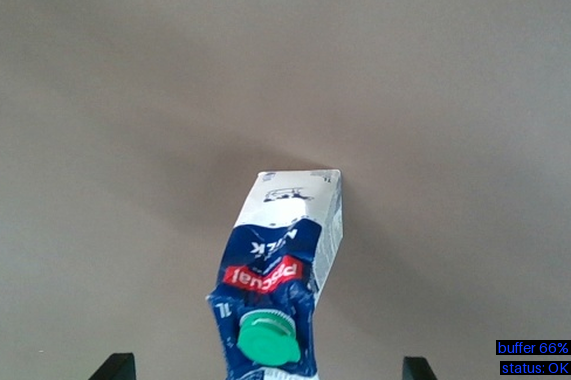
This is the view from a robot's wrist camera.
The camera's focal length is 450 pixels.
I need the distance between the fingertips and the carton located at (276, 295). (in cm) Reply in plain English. 8.8 centimetres away.
